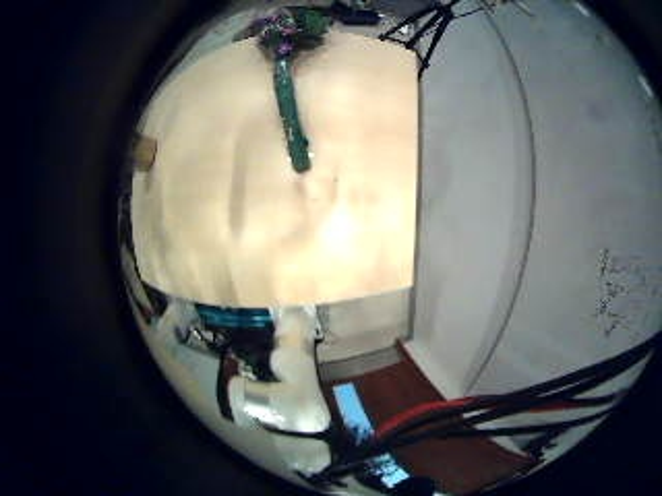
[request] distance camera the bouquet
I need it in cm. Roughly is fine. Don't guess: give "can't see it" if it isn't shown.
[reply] 21 centimetres
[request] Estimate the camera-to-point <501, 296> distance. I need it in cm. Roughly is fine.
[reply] 62 centimetres
